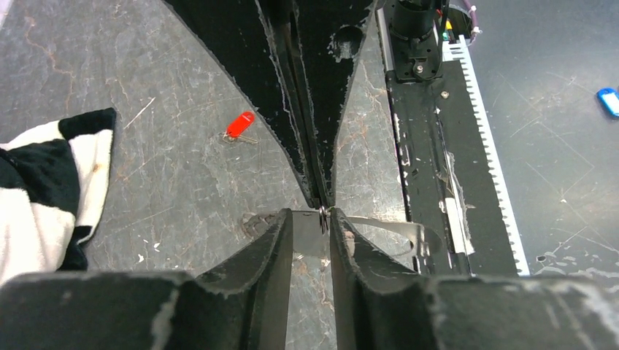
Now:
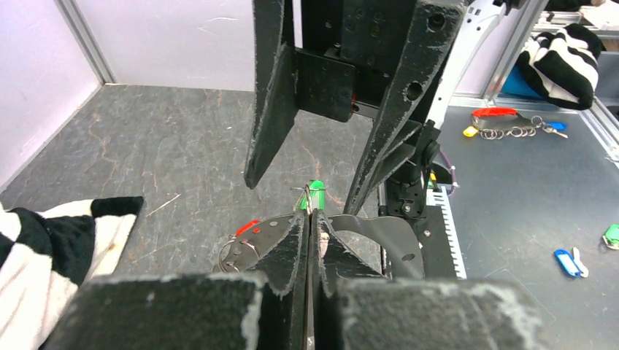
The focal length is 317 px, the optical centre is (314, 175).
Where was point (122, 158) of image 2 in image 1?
[77, 67]
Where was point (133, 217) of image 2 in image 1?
[109, 132]
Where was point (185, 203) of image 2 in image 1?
[163, 106]
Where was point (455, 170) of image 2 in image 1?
[475, 11]
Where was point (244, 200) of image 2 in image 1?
[228, 91]
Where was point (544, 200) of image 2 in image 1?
[589, 30]
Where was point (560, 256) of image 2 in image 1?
[604, 96]
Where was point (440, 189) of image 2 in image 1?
[458, 40]
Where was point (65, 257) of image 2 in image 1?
[44, 186]
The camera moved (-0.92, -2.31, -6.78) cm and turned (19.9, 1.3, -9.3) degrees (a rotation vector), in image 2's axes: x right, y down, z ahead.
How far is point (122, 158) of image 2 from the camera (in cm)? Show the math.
Match in image 1: (77, 67)
Lens distortion: small
With the camera's turn undone = (77, 67) rotated by (-19.9, -1.3, 9.3) degrees = (94, 145)
Parallax in x = 94 - 122 = -28 px
Pixels from centre = 94 - 314 = -220 px
Depth = (focal length · move right - pixels from centre · move ahead) / parallax = (317 · (-0.92) - (-220) · (-6.78)) / (-28) = (-291.64 - 1491.6) / (-28) = -1783.24 / (-28) = 63.7 cm
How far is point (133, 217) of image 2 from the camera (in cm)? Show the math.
Match in image 1: (109, 132)
Lens distortion: small
With the camera's turn undone = (109, 132) rotated by (-19.9, -1.3, 9.3) degrees = (100, 209)
Parallax in x = 100 - 133 = -33 px
Pixels from centre = 100 - 314 = -214 px
Depth = (focal length · move right - pixels from centre · move ahead) / parallax = (317 · (-0.92) - (-214) · (-6.78)) / (-33) = (-291.64 - 1450.92) / (-33) = -1742.56 / (-33) = 52.8 cm
